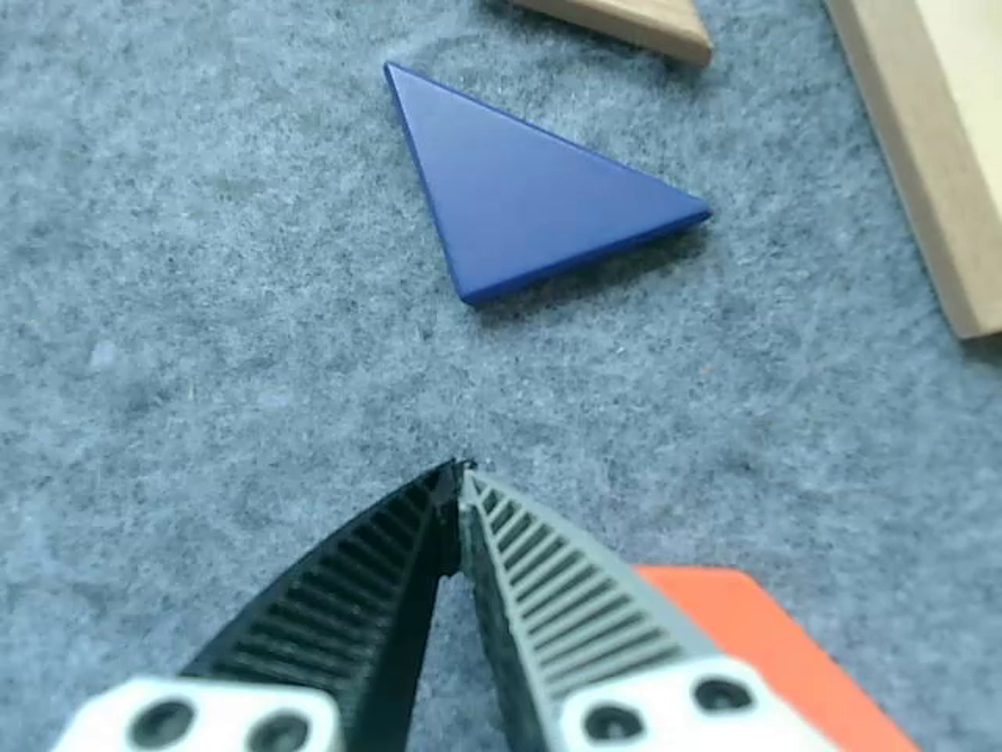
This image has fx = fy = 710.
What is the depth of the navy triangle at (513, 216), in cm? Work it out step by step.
Real size ≈ 3.3 cm
Edges: (475, 304), (550, 134)
Size in the image = √((550 - 475)² + (304 - 134)²) = 186 px
Depth = focal length · real size / size in the image = 710 · 3.3 / 186 = 12.6 cm
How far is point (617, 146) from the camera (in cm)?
13.2
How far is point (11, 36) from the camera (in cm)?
14.9
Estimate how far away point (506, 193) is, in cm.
12.5
